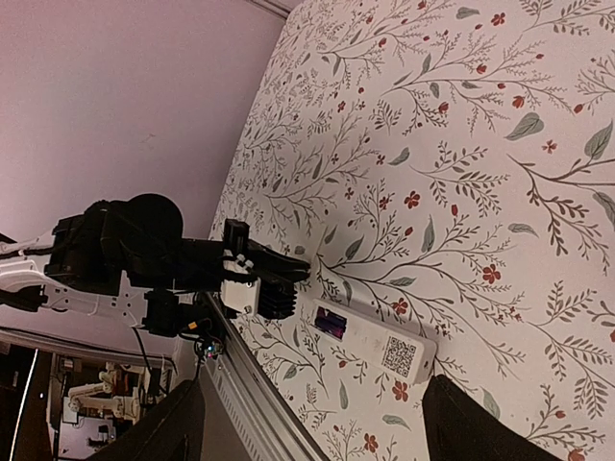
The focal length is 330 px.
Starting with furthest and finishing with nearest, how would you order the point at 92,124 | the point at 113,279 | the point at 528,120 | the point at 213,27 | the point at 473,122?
the point at 213,27 → the point at 92,124 → the point at 113,279 → the point at 473,122 → the point at 528,120

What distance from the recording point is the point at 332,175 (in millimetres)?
400

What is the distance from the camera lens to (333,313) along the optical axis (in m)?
0.310

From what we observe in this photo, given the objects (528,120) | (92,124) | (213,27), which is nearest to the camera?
(528,120)

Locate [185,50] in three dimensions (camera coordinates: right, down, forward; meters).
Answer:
(-0.299, -0.434, 0.679)

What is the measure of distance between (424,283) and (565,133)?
6.43 inches

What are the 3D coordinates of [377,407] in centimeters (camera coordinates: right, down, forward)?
(6.1, 16.0, 26.0)

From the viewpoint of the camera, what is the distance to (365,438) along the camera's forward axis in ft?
0.851

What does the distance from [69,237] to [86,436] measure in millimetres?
4266

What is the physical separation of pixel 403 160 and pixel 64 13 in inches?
32.05

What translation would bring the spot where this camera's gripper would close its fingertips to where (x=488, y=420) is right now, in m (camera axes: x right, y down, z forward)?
(0.042, -0.006, -0.031)

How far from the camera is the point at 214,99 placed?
744 millimetres

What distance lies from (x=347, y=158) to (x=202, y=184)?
1.648 feet

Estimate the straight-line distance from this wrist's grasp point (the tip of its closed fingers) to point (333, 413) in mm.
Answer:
250

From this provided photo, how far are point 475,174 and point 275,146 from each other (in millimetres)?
395

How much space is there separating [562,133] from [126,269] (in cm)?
38.3

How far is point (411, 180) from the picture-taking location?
0.293 m

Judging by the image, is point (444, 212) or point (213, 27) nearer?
point (444, 212)

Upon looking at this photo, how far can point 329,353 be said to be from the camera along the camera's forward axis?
0.330 metres

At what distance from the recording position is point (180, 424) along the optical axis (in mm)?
75

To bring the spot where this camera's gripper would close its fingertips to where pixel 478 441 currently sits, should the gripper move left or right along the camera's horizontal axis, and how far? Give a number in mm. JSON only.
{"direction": "right", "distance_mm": 37}

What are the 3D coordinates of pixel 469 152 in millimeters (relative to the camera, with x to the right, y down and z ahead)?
(133, -63, 244)

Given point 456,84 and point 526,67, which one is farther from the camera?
point 456,84

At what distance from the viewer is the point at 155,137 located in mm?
695

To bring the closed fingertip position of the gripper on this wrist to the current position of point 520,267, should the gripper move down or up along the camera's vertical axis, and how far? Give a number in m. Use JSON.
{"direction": "up", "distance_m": 0.026}

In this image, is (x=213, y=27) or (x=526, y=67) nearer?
(x=526, y=67)

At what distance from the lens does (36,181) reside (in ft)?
1.863
